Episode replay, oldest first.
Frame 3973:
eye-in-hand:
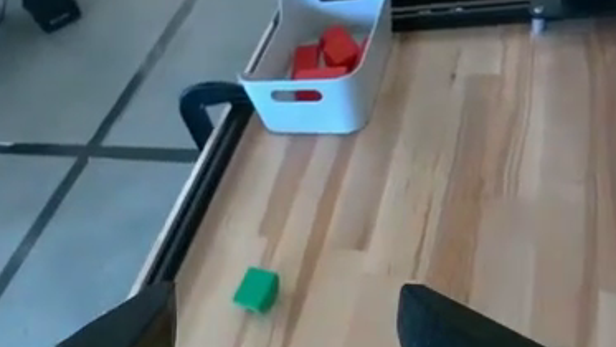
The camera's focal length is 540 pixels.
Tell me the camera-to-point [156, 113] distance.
7.6 feet
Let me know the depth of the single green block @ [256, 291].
1.5 feet
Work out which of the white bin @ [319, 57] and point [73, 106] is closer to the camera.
The white bin @ [319, 57]
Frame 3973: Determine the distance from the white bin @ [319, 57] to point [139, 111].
6.0 feet
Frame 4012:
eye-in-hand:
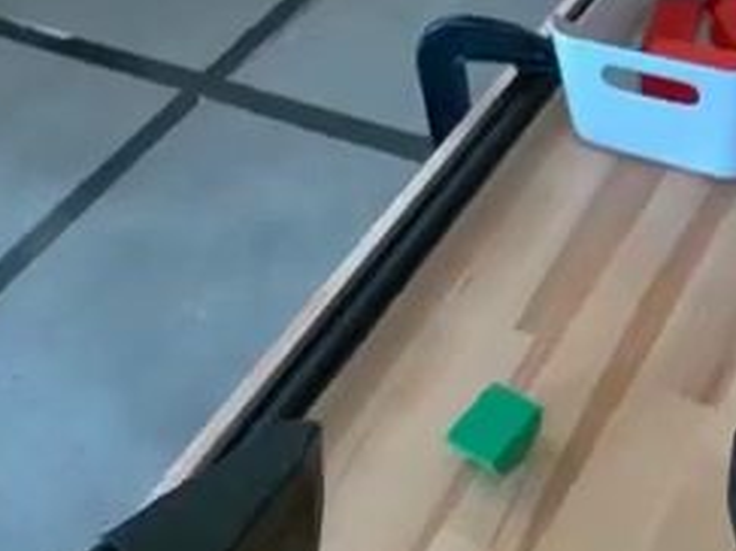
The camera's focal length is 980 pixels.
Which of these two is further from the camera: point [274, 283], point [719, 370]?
Point [274, 283]
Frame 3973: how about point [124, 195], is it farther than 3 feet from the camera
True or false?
True
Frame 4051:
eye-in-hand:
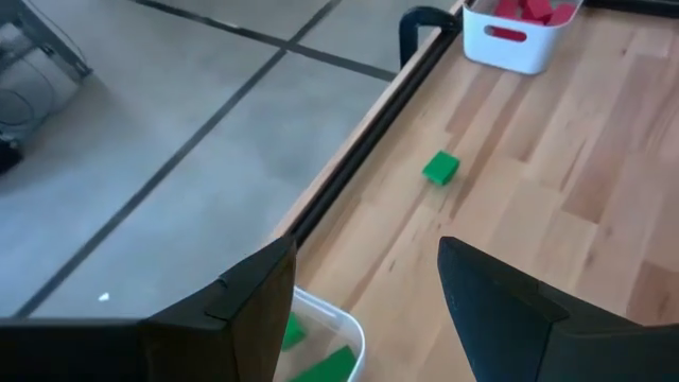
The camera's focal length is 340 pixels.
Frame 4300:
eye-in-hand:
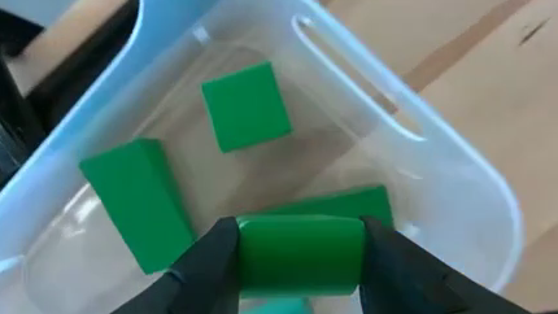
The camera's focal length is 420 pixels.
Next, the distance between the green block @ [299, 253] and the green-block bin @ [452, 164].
0.4 feet
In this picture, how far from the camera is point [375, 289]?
0.3 feet
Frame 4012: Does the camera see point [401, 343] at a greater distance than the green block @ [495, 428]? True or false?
True
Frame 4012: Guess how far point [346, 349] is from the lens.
1.7 feet
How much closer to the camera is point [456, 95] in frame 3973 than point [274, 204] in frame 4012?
4.6 feet
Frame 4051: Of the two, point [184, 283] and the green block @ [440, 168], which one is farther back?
Point [184, 283]
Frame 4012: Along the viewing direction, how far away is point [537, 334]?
1.7 feet
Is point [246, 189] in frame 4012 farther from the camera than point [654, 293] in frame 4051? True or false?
True
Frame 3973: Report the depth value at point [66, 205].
6.7 feet
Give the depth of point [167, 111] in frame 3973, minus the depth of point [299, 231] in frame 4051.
6.1 feet
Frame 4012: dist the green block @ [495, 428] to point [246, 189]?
5.4 feet
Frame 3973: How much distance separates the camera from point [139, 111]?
7.7 feet
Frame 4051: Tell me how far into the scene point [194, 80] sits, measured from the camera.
7.1 feet
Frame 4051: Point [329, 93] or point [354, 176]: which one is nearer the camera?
Point [354, 176]
